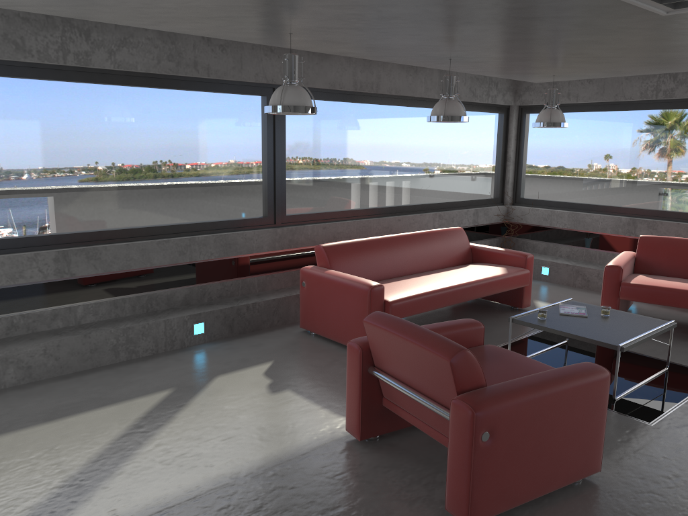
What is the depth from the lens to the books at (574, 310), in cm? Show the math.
Edge pixels: (559, 309), (586, 311)
Physical size parallel to the image plane ≈ 24.9 cm
Size in pixels = sqrt((586 - 559)^2 + (311 - 309)^2) = 27 px
Focal length ≈ 600 px
Distance = focal length * physical size / size in pixels = 600 * 24.9 / 27 = 553.3 cm
